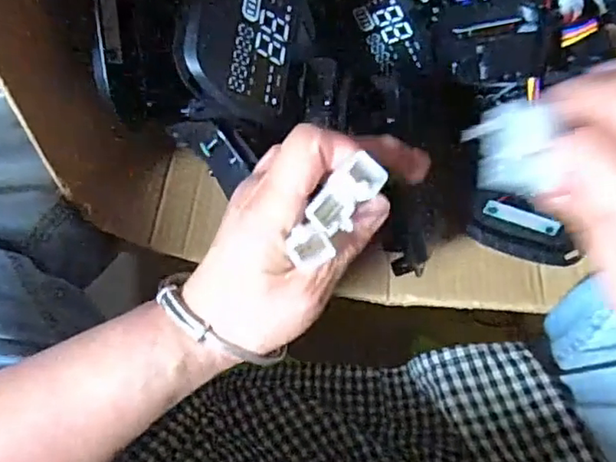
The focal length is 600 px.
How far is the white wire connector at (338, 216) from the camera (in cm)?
26.0
